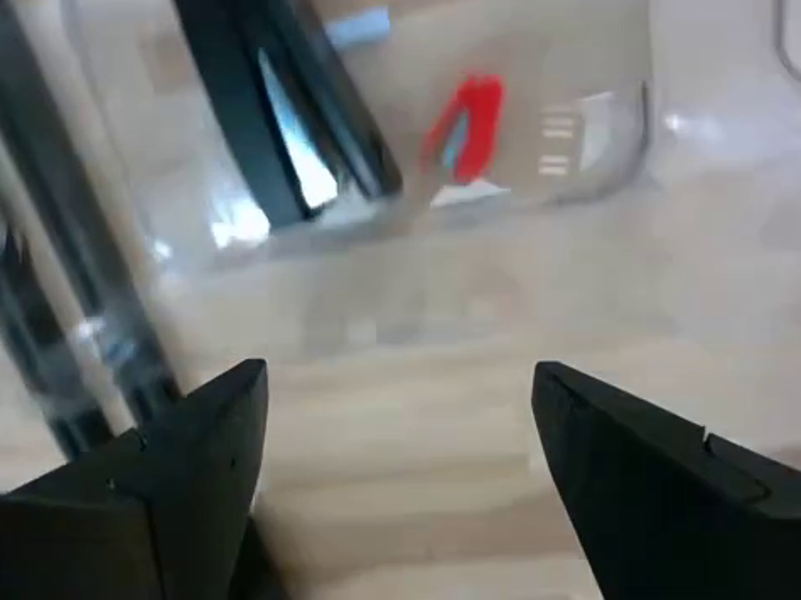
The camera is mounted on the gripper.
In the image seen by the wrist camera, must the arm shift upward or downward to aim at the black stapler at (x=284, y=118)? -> Up
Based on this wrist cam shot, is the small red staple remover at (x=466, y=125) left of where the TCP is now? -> No
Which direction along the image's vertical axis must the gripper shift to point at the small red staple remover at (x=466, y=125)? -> Up
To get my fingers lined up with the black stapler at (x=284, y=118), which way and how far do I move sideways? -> Left by 3.6 centimetres
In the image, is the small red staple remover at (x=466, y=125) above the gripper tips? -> Yes
